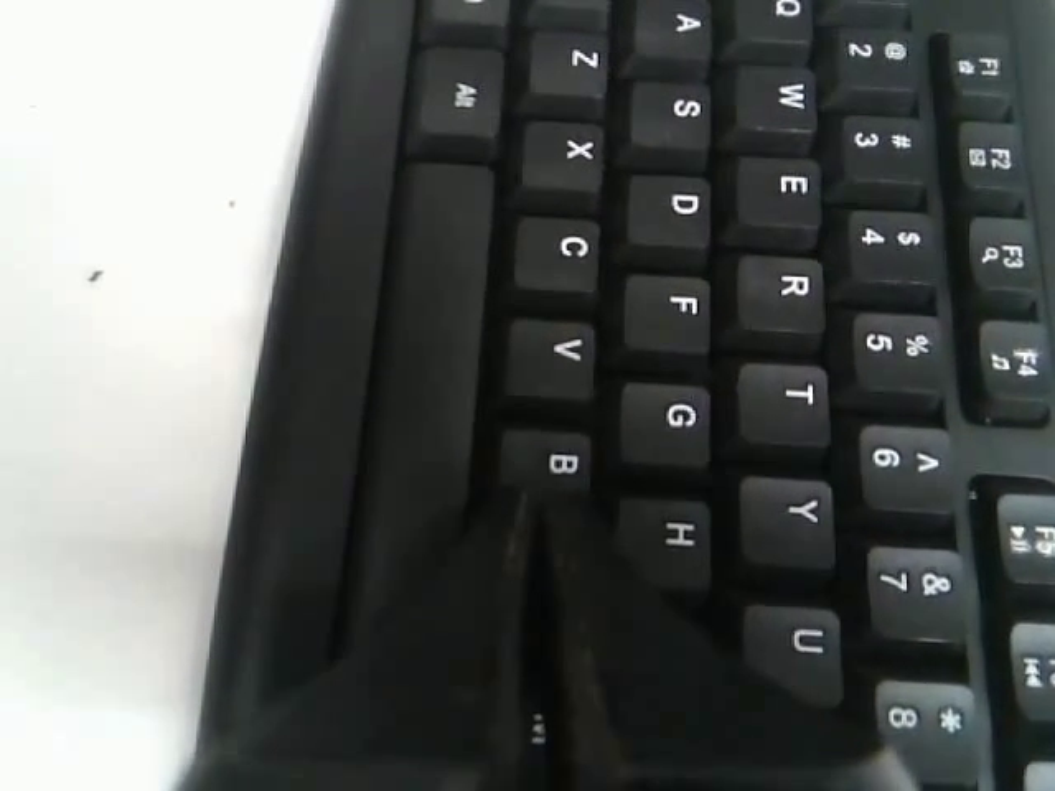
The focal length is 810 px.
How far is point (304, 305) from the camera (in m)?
0.14
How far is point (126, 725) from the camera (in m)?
0.13
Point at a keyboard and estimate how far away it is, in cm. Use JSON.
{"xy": [694, 264], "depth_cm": 14.0}
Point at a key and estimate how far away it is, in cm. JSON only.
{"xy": [455, 98], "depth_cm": 14.7}
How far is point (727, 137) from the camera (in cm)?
14.6
